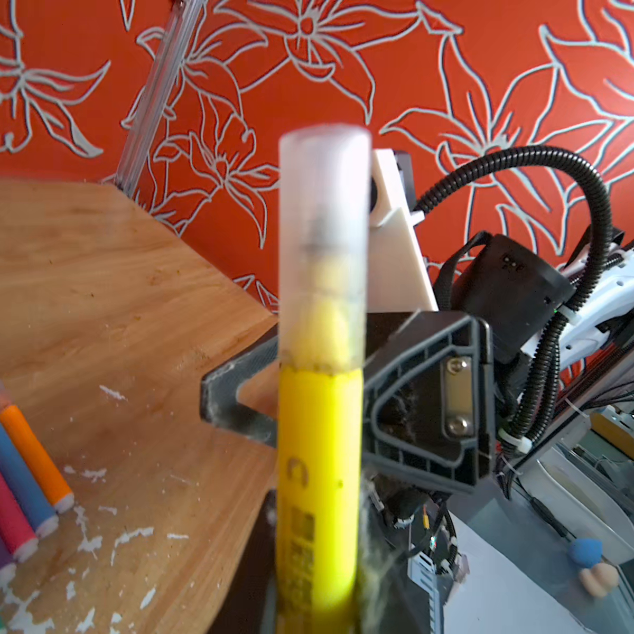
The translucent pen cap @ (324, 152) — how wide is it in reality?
Roughly 1.4 centimeters
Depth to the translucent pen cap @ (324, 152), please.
Roughly 5.4 centimeters
